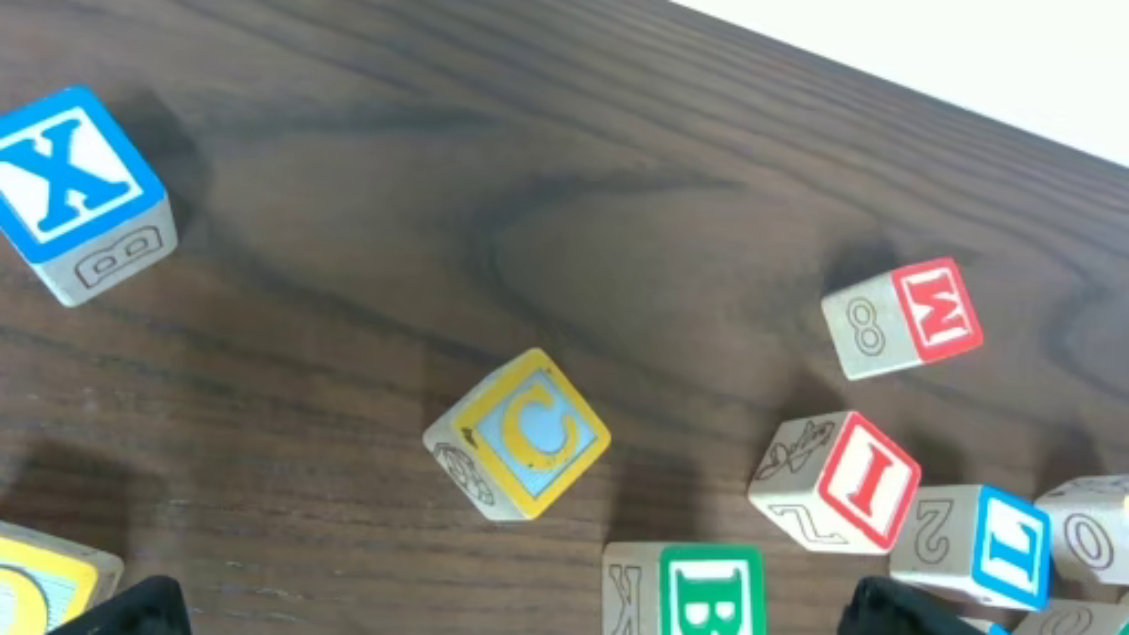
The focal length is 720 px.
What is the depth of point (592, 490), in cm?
20.3
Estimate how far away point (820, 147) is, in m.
0.262
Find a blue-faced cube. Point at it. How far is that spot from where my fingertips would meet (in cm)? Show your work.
Where the fingertips would meet: at (503, 623), depth ≈ 9.5 cm
Blue-faced cube: at (54, 171), depth ≈ 14.4 cm
Ahead = object depth - fingertip depth = 14.4 - 9.5 = 4.9 cm
Right of the fingertips ≈ -9.1 cm
Down from the fingertips ≈ -7.4 cm
Straight-line distance = √(ahead² + right² + down²) = √(4.9² + (-9.1)² + (-7.4)²) = 12.7 cm
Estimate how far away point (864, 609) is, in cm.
9.1
